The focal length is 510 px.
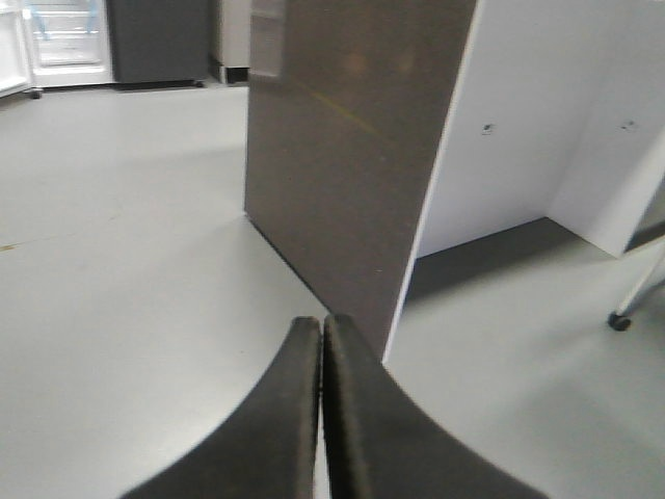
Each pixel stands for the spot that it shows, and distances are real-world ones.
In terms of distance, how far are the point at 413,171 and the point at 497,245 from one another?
3.137 feet

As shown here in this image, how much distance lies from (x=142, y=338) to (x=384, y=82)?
85.7 centimetres

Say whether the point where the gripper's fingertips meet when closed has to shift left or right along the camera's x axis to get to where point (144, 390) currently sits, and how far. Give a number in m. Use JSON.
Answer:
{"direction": "left", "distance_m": 0.401}

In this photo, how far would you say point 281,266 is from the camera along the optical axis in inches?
63.45

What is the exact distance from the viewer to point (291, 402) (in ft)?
0.263

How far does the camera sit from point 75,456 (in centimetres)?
103.2

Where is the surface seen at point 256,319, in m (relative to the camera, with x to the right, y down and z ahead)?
(-0.177, 0.254, 1.407)

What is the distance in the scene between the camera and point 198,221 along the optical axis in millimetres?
1766

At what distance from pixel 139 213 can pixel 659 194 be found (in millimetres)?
1811

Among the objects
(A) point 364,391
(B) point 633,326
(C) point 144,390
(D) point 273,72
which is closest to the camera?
(A) point 364,391

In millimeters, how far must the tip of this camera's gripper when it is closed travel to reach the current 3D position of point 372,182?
1082

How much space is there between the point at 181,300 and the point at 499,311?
95.0 cm

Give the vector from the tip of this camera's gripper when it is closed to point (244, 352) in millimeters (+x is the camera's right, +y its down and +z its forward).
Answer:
(-193, 289, 1181)

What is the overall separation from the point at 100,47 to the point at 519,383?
2.445 m

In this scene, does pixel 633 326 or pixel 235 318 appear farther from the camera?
pixel 633 326

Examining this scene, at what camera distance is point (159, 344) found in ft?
4.247

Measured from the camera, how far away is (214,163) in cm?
213.6

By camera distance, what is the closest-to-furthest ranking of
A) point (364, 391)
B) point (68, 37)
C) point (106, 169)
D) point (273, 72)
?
point (364, 391) → point (273, 72) → point (106, 169) → point (68, 37)

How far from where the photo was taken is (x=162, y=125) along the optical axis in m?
2.390

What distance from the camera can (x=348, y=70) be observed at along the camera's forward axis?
1.169 meters

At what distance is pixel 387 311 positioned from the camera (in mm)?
1253

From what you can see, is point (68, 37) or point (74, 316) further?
point (68, 37)

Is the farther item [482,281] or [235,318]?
[482,281]

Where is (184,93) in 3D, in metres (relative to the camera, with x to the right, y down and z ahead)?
(-0.730, -0.719, 2.758)

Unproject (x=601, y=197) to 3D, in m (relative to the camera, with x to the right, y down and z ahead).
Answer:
(1.053, -0.114, 1.943)

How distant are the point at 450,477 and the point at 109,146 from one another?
2309 millimetres

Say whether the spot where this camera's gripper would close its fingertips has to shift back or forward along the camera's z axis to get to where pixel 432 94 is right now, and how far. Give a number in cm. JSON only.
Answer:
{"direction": "forward", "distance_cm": 85.7}
